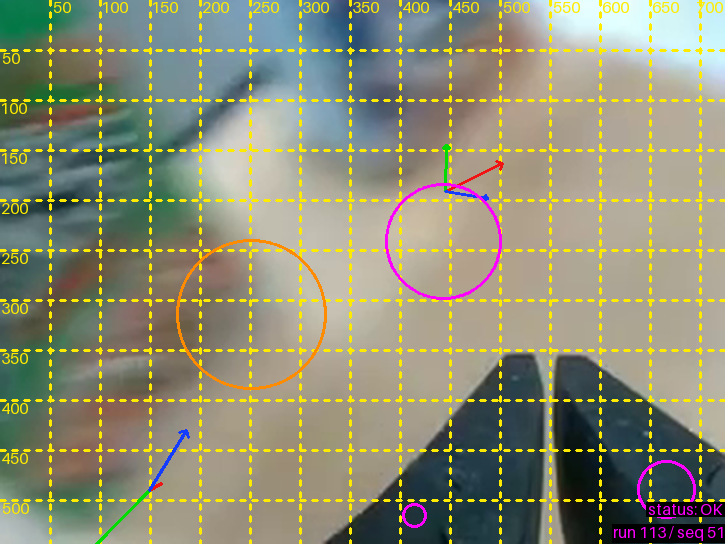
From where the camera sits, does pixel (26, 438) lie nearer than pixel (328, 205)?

yes

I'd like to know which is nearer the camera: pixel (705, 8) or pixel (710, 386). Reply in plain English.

Pixel (710, 386), I think.

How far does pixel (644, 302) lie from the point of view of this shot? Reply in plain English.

I'd say 19.2cm.

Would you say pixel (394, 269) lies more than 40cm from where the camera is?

no

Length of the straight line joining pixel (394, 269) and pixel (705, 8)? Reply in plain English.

Somewhere around 12.6cm.

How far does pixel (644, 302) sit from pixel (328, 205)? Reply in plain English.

Best guess: 9.3cm.

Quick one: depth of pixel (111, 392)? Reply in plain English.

Around 19.1cm.

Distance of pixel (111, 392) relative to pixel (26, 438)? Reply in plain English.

About 2.0cm.

